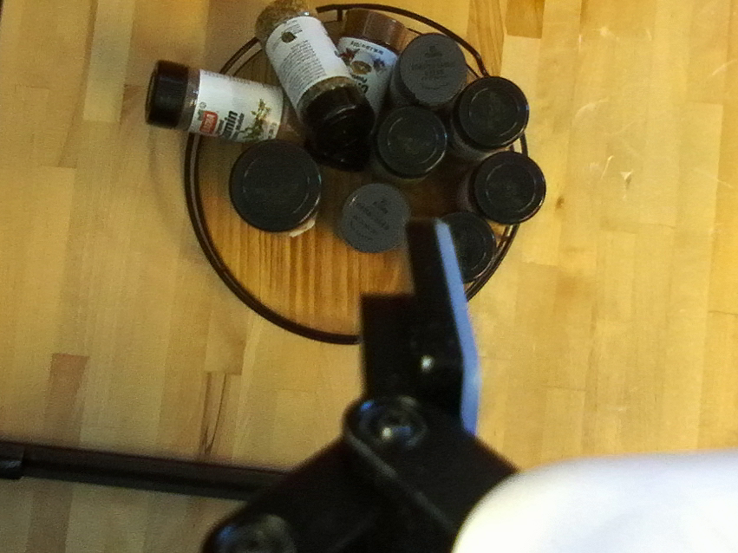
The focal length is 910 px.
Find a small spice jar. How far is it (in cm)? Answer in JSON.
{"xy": [276, 180], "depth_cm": 53.1}
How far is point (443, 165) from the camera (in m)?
0.578
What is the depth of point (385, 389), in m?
0.113
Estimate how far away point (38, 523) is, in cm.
66.7
